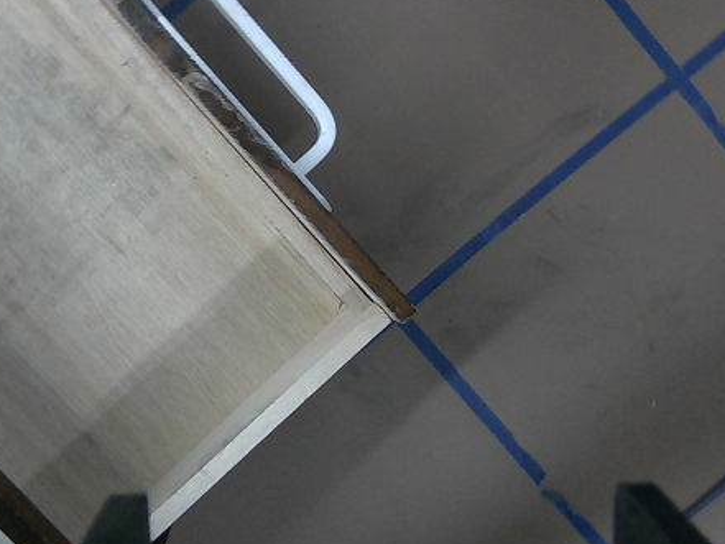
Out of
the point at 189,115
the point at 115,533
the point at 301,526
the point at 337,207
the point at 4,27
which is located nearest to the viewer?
the point at 115,533

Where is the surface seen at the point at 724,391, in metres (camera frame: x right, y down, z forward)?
(0.243, 0.080, 0.533)

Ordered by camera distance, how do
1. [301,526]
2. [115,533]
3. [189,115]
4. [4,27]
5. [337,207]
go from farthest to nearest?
[301,526]
[337,207]
[4,27]
[189,115]
[115,533]

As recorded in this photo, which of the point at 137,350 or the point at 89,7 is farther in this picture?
the point at 137,350

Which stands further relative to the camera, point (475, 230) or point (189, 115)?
point (475, 230)

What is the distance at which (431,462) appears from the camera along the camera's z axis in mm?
528

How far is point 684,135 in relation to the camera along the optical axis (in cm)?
50.5

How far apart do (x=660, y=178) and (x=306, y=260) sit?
267 mm

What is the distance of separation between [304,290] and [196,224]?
0.06m

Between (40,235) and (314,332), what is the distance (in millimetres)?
145

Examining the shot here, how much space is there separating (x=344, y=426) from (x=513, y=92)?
0.810ft

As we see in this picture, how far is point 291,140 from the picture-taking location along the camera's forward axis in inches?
19.28

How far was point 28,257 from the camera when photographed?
36.9cm

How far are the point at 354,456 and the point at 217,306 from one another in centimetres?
18.9

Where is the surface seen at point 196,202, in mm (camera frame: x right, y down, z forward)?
(-83, -34, 376)

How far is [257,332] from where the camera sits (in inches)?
15.24

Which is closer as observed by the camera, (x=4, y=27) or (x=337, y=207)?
(x=4, y=27)

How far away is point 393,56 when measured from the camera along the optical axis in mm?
485

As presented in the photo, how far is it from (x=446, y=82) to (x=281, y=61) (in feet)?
0.57

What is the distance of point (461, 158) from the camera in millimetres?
498

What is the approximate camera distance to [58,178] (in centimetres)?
36.7

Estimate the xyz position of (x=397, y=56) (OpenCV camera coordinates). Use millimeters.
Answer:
(22, -138, 486)

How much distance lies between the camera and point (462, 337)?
51.6cm
